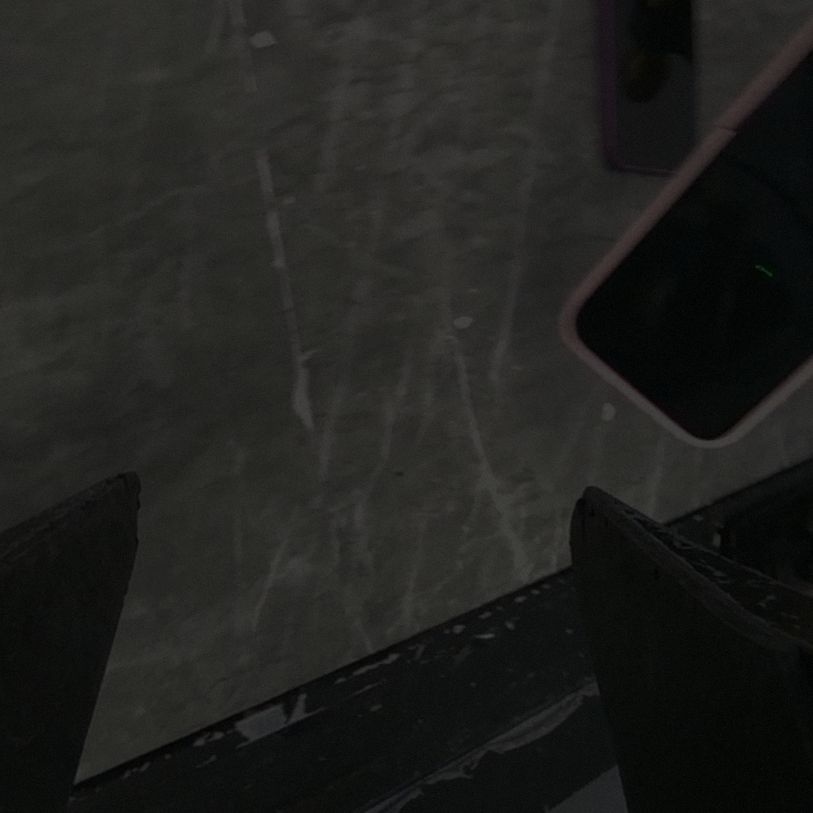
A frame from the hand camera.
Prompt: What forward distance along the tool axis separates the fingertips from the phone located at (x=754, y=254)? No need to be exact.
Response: Around 10 cm to go.

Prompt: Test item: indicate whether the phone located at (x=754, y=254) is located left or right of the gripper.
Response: That's right.

